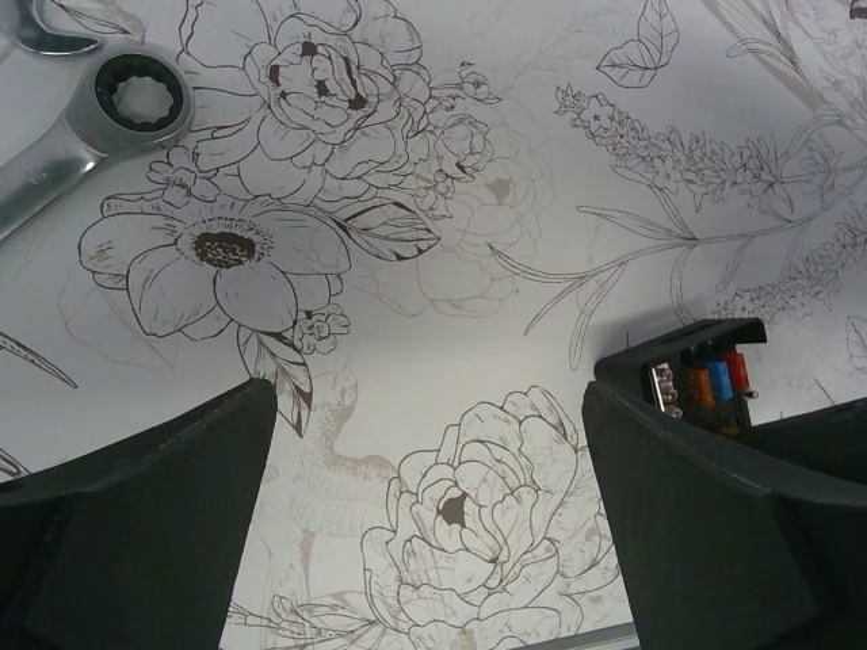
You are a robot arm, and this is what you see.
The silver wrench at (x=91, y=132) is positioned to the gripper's left.
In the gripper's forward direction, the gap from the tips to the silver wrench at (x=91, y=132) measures 9 cm.
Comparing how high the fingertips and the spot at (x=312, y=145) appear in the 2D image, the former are lower.
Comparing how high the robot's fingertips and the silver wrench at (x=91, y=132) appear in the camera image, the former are lower.
